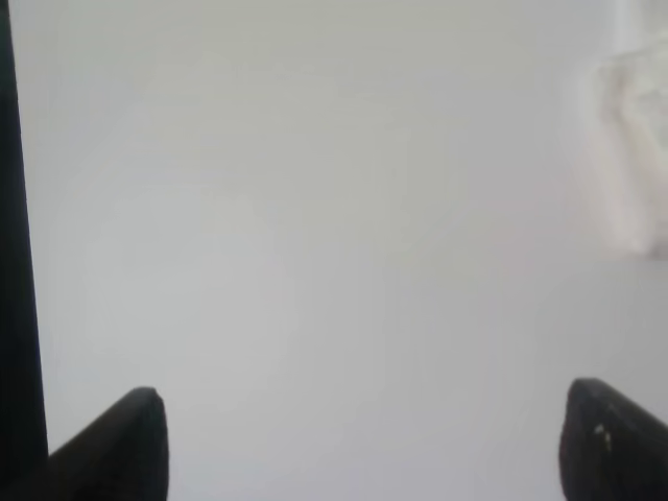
Prompt: Tell me how far into the scene the point at (290, 469) sits, measured from the camera. Roughly is fine.
Response: approximately 423 millimeters

Prompt: The spot at (631, 146) to the point at (424, 153), how far? Roughly is fine.
Response: approximately 127 millimeters

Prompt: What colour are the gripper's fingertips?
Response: The gripper's fingertips are black.

Prompt: I'd like the distance from the camera to the spot at (631, 146). Roughly is fine.
Response: approximately 394 millimeters

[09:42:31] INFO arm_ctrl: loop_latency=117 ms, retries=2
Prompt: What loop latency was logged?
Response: The logged loop latency was 117 ms.

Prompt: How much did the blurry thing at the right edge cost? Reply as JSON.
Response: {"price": null, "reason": "can't tell from the photo"}

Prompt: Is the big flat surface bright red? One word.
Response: No

